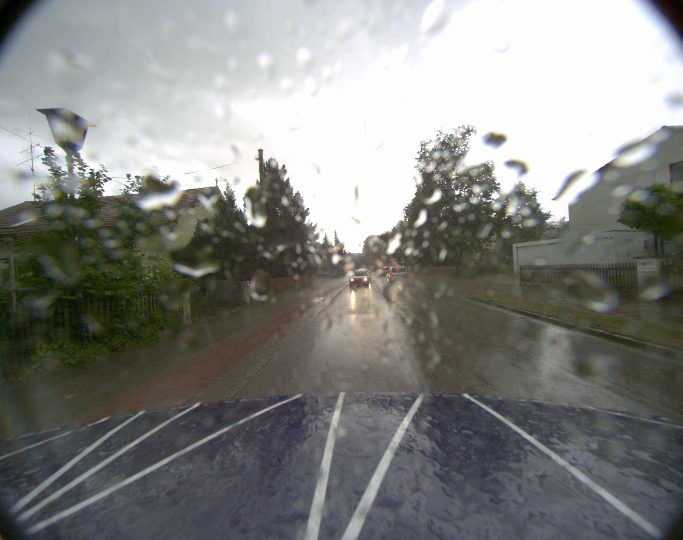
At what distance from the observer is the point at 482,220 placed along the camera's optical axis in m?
23.2

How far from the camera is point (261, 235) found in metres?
12.3

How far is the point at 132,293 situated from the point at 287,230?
46.4 ft

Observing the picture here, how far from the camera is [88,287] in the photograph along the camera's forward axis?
14.4ft

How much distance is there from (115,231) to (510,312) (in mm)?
11142

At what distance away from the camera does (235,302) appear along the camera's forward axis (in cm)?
1078

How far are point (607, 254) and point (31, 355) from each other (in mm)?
24868

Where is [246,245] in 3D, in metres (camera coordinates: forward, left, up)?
(11.09, 4.45, 1.28)

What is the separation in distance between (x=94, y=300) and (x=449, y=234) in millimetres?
22323

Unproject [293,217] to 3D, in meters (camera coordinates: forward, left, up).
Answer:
(19.99, 4.15, 4.62)

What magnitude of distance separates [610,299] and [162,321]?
46.1 ft

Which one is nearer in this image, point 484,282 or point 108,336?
point 108,336

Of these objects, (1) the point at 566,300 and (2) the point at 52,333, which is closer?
(2) the point at 52,333

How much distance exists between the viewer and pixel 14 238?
38.4 feet

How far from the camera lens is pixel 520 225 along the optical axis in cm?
2476

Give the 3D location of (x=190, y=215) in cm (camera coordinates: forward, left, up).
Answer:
(1447, 920, 344)

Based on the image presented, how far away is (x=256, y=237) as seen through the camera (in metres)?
12.3

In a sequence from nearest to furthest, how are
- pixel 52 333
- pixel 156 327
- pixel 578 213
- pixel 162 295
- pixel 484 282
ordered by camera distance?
pixel 52 333 → pixel 156 327 → pixel 162 295 → pixel 484 282 → pixel 578 213

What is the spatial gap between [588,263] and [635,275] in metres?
11.3

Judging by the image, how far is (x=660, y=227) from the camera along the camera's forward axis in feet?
31.8

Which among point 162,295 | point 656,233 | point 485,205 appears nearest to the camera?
point 162,295

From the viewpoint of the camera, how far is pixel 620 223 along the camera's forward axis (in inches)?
453

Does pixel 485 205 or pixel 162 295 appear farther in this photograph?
pixel 485 205
